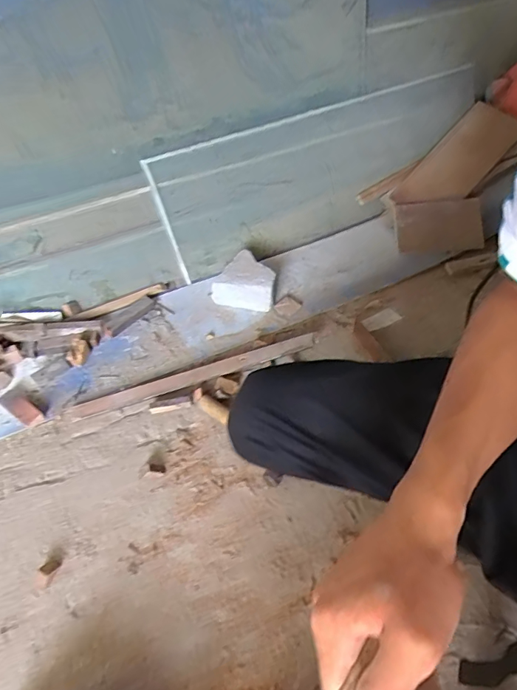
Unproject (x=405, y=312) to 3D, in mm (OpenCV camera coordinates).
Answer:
(323, -73, 976)

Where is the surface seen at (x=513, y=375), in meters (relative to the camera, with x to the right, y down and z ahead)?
(0.185, 0.022, 0.321)

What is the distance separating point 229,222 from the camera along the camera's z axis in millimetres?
1080

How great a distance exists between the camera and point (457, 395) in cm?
32.0

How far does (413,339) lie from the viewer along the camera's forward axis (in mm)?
921

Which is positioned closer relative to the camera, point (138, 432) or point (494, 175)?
point (138, 432)

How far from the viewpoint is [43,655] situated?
23.70 inches

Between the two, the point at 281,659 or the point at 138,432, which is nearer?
the point at 281,659

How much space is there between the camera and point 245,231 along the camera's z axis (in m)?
1.098

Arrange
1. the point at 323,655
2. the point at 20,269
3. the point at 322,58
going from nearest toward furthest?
1. the point at 323,655
2. the point at 20,269
3. the point at 322,58

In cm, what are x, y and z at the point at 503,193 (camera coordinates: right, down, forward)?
(60.4, -37.4, 109.2)

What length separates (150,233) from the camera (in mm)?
1042

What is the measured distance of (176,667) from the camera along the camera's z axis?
589 mm

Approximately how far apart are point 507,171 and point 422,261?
33.6 centimetres

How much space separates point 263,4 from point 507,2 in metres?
0.807

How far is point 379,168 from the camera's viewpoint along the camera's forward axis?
1.223m

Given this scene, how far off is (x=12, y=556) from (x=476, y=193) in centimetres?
124.6

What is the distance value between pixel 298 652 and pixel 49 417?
0.580 metres

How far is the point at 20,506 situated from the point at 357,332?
0.704 m

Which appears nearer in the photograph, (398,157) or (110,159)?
(110,159)

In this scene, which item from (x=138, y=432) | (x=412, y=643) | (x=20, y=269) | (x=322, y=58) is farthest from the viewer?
(x=322, y=58)

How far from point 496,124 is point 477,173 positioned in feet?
0.471

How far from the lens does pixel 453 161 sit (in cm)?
118.0
